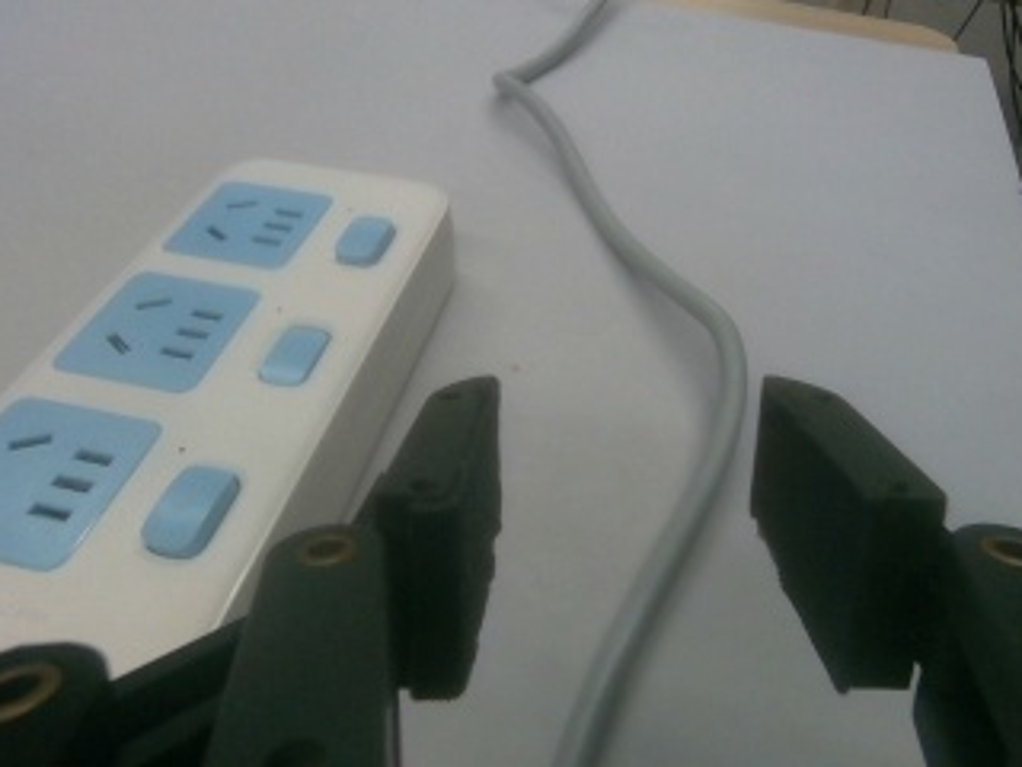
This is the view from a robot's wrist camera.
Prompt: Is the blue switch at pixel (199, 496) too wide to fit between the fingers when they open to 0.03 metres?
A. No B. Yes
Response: A

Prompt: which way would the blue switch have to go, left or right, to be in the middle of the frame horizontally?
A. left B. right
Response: B

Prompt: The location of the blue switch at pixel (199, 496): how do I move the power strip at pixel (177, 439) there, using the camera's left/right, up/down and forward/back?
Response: Right 0.010 metres, down 0.010 metres and back 0.010 metres.

